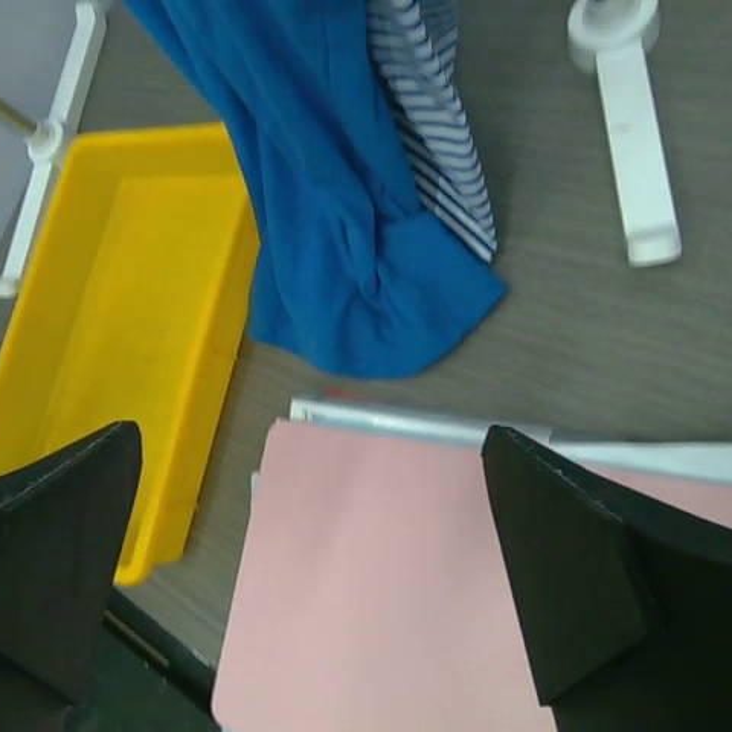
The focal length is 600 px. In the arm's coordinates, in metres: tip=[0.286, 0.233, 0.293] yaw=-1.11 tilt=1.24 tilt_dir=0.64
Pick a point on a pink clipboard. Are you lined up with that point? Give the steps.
Pink clipboard: pixel (372, 621)
Where the gripper would land if lowered straight down: (514, 514)
Offset right in the picture ≈ -0.091 m
Offset up in the picture ≈ -0.066 m
Picture right, in the arm's axes = (cos(yaw), sin(yaw)) = (cos(-1.11), sin(-1.11)) = (0.445, -0.896)
Picture up, in the arm's axes = (-sin(yaw), cos(yaw)) = (0.896, 0.445)
Move = offset right × picture right + offset up × picture up = -0.091 × (0.445, -0.896) + (-0.066) × (0.896, 0.445) = (-0.100, 0.052) m
Target = tip + move = (0.286, 0.233) + (-0.100, 0.052) = (0.186, 0.285) m
Distance to move = √((-0.100)² + 0.052²) = 0.113 m
Lined up (within 0.02 m)? 0.113 ≥ 0.02, so no
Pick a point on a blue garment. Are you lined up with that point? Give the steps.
Blue garment: pixel (366, 288)
Where the gripper would land if lowered straight down: (514, 514)
Offset right in the picture ≈ -0.085 m
Offset up in the picture ≈ 0.163 m
Picture right, in the arm's axes = (cos(yaw), sin(yaw)) = (cos(-1.11), sin(-1.11)) = (0.445, -0.896)
Picture up, in the arm's axes = (-sin(yaw), cos(yaw)) = (0.896, 0.445)
Move = offset right × picture right + offset up × picture up = -0.085 × (0.445, -0.896) + 0.163 × (0.896, 0.445) = (0.108, 0.149) m
Target = tip + move = (0.286, 0.233) + (0.108, 0.149) = (0.394, 0.382) m
Distance to move = √(0.108² + 0.149²) = 0.184 m
Lined up (within 0.02 m)? 0.184 ≥ 0.02, so no
